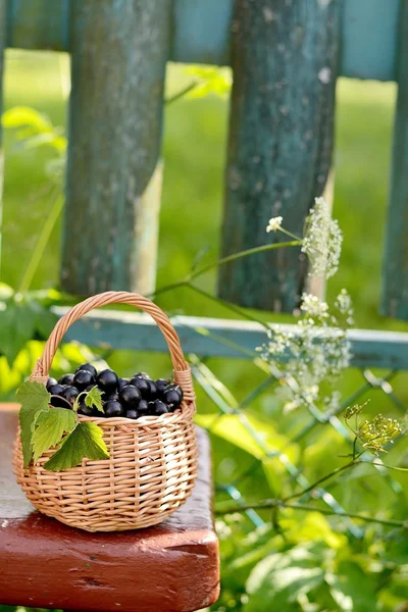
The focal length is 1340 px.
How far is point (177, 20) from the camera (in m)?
1.313
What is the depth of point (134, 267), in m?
1.319
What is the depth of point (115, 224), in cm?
130.2
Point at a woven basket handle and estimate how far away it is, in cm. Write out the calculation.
Position in the image: (118, 299)
Endpoints: (53, 329), (180, 344)
Span in pixels = √((180 − 53)² + (344 − 329)²) = 128 px
True span ≈ 9.5 cm
Distance = focal length × true span ÷ span in pixels = 1340 × 9.5 ÷ 128 = 99.5 cm
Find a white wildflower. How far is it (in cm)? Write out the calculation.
Position in the image: (311, 355)
Endpoints: (298, 408), (323, 302)
Span in pixels = √((323 − 298)² + (408 − 302)²) = 109 px
True span ≈ 9.3 cm
Distance = focal length × true span ÷ span in pixels = 1340 × 9.3 ÷ 109 = 114.3 cm
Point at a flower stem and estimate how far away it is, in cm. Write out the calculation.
Position in the image: (221, 262)
Endpoints: (148, 295), (297, 240)
Span in pixels = √((297 − 148)² + (295 − 240)²) = 159 px
True span ≈ 14.8 cm
Distance = focal length × true span ÷ span in pixels = 1340 × 14.8 ÷ 159 = 124.7 cm
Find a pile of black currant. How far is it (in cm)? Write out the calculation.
Position in the image: (116, 393)
Endpoints: (47, 387), (182, 399)
Span in pixels = √((182 − 47)² + (399 − 387)²) = 136 px
True span ≈ 10.0 cm
Distance = focal length × true span ÷ span in pixels = 1340 × 10.0 ÷ 136 = 98.5 cm
